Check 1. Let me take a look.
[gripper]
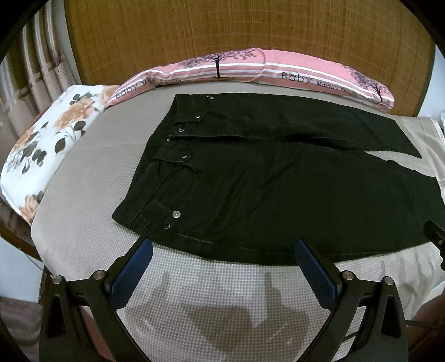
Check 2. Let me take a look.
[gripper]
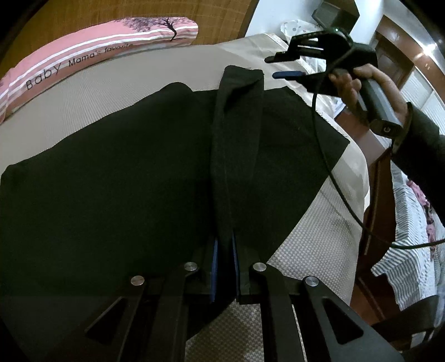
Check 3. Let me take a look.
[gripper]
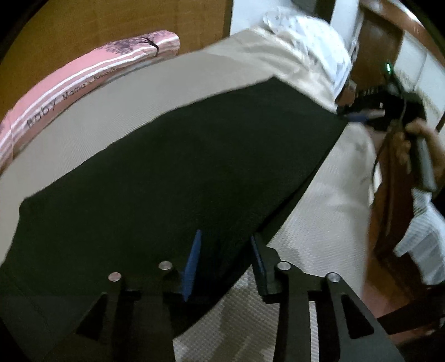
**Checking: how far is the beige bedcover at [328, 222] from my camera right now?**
Approx. 0.163 m

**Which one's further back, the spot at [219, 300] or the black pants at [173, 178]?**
The black pants at [173, 178]

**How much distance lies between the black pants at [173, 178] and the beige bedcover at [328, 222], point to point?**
Approx. 0.173 m

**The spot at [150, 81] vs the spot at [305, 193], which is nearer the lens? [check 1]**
The spot at [305, 193]

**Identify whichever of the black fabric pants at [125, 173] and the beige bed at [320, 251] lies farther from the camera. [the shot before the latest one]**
The beige bed

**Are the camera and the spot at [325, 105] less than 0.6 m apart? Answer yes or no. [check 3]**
Yes

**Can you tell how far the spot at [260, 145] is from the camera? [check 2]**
Approx. 0.190 m

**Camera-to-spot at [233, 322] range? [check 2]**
Approx. 0.096 m

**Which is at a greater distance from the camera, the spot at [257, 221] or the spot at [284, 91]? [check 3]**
The spot at [284, 91]

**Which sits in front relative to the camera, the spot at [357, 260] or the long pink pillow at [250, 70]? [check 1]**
The spot at [357, 260]

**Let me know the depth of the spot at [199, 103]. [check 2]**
Approx. 0.192 m

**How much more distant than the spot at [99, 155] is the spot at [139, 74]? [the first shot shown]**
Approx. 0.129 m

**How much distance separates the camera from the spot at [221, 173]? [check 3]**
Approx. 0.170 m

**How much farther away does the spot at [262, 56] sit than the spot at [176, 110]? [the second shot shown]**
Approx. 0.401 m

